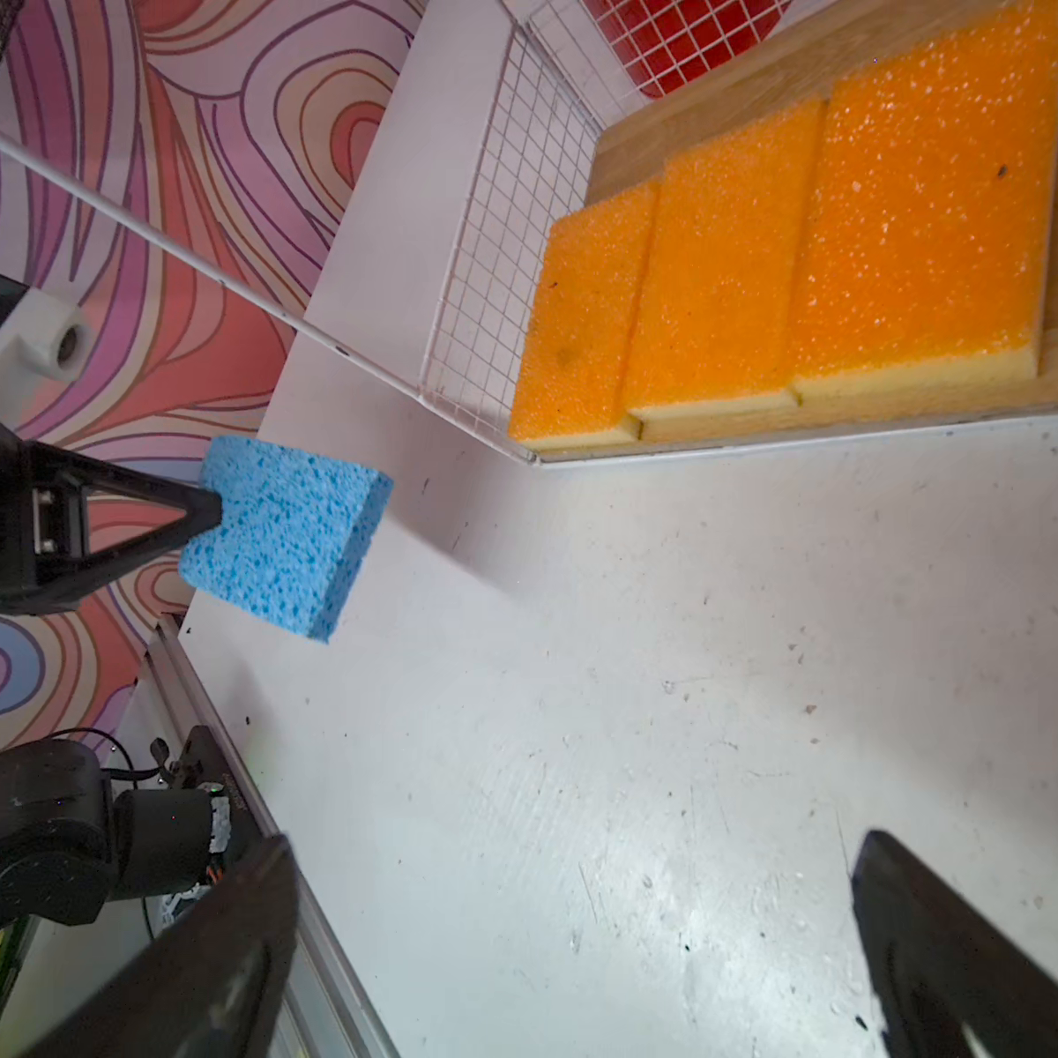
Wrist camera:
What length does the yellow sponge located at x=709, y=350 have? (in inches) 4.6 in
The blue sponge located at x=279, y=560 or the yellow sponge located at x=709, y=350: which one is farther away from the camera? The blue sponge
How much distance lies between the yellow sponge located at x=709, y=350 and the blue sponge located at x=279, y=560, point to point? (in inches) 8.1 in
